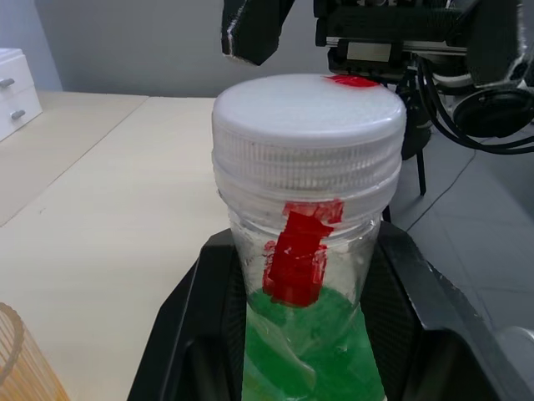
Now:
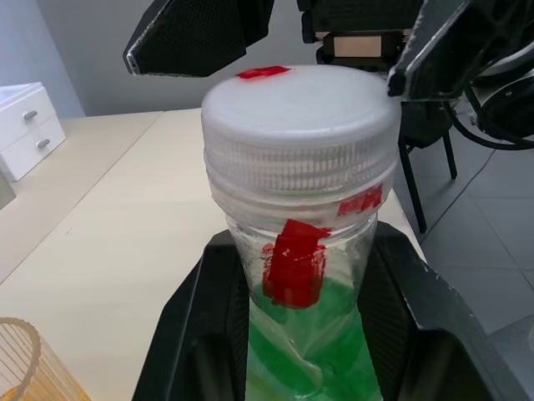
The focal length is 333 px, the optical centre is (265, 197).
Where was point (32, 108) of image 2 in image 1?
[10, 75]
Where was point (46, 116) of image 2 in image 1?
[23, 86]
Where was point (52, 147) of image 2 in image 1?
[26, 119]
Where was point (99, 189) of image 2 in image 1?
[77, 169]
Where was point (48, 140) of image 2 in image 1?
[23, 112]
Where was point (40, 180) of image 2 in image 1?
[12, 153]
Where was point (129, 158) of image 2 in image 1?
[111, 140]
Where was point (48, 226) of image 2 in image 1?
[19, 203]
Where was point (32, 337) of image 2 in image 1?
[14, 322]
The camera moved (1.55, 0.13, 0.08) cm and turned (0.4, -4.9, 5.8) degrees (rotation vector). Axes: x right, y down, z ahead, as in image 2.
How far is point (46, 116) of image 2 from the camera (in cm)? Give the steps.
Match in image 1: (23, 86)
Lens distortion: small
With the camera's turn undone = (23, 86) rotated by (-0.4, 4.9, -5.8) degrees = (55, 117)
Parallax in x = 55 − 46 = 9 px, too small to triangulate
Depth by eye ≈ 56.8 cm
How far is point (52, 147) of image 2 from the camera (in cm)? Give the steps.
Match in image 1: (26, 119)
Lens distortion: small
With the camera's turn undone = (26, 119) rotated by (-0.4, 4.9, -5.8) degrees = (61, 147)
Parallax in x = 61 − 52 = 9 px, too small to triangulate
Depth by eye ≈ 57.0 cm
